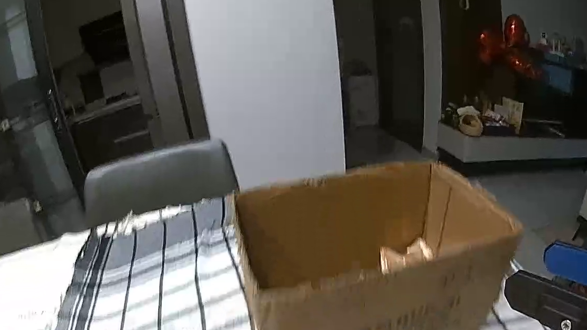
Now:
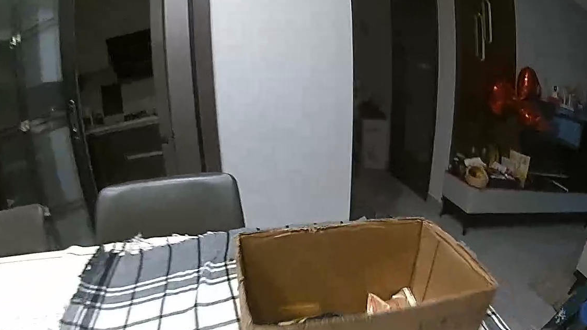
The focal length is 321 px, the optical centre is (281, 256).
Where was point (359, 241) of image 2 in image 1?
[365, 191]
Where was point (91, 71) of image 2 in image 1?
[66, 60]
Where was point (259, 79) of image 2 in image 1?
[239, 44]
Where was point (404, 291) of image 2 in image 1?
[418, 242]
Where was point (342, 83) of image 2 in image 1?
[325, 39]
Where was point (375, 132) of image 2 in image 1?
[363, 89]
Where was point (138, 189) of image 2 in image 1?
[125, 167]
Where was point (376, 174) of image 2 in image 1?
[367, 130]
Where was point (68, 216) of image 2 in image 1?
[61, 208]
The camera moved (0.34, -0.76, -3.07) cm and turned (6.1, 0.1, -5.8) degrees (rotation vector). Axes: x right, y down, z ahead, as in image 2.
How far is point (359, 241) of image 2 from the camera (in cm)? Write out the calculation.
In image 1: (365, 191)
Lens distortion: small
With the camera's turn undone = (365, 191) rotated by (-6.1, -0.1, 5.8) degrees = (368, 235)
Parallax in x = 368 − 359 = 9 px, too small to triangulate
Depth by eye ≈ 36.7 cm
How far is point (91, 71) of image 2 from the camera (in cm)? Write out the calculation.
In image 1: (66, 60)
Lens distortion: too large to triangulate
Depth by eye ≈ 266.0 cm
